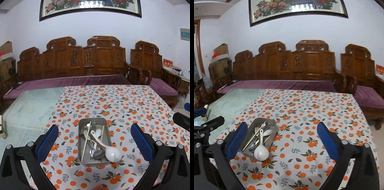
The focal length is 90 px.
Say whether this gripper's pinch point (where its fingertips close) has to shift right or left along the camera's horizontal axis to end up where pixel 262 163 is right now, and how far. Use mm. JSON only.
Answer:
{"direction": "left", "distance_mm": 89}

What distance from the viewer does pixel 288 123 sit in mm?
468

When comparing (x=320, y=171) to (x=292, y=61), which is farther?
(x=292, y=61)

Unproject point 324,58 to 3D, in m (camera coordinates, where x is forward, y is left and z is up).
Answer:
(1.230, -0.554, 0.555)

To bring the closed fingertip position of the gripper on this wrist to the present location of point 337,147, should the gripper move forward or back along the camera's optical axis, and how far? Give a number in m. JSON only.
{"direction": "back", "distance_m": 0.062}

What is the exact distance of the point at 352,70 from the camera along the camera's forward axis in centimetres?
112.6

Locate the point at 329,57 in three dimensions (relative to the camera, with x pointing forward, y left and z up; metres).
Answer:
(1.201, -0.631, 0.574)

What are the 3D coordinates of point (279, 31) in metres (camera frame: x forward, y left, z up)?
(1.272, 0.142, 1.092)

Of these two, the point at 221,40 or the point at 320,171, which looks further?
the point at 221,40

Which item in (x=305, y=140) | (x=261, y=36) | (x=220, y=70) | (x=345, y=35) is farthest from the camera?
(x=220, y=70)

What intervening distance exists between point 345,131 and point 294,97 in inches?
17.95

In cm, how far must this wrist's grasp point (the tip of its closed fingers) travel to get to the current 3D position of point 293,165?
25.7

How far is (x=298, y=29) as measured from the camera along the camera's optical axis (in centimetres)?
117.9

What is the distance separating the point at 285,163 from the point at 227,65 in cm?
227.3

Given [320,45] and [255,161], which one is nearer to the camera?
[255,161]

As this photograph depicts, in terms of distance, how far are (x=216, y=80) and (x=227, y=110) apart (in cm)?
131.3

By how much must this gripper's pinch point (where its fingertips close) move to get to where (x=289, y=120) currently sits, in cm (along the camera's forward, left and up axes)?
(35.8, -1.2, -9.9)

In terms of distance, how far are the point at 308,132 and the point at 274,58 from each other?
1.38 metres

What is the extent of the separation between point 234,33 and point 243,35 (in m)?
0.32

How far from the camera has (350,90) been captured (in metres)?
0.84

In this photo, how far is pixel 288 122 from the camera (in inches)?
18.55

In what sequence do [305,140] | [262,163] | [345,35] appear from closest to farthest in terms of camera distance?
1. [262,163]
2. [305,140]
3. [345,35]

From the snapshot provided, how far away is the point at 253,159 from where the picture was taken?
0.28 meters

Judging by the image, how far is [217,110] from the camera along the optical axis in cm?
60.9

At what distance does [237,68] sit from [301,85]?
1522 mm

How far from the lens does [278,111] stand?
1.855 ft

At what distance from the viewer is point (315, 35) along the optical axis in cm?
115.6
